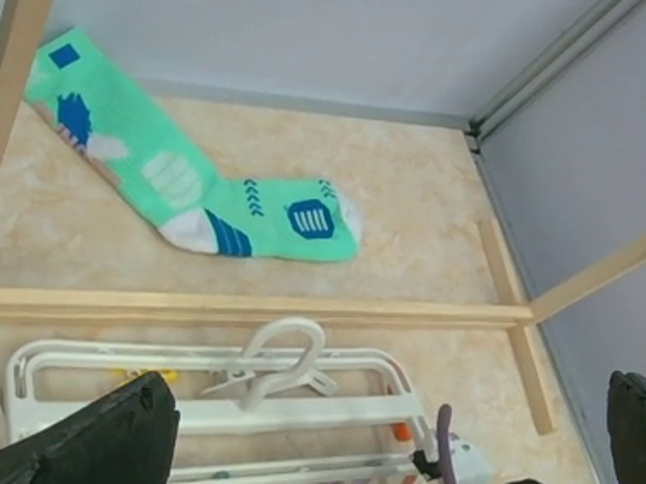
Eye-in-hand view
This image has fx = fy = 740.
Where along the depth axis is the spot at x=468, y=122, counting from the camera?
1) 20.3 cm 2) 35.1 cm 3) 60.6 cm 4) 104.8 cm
4
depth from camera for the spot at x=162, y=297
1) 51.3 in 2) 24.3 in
2
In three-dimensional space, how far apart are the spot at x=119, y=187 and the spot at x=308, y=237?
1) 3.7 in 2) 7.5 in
2
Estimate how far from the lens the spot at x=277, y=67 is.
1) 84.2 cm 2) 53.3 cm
1
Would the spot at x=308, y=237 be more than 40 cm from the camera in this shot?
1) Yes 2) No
1
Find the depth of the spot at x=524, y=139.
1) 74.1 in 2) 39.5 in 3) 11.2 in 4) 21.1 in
2
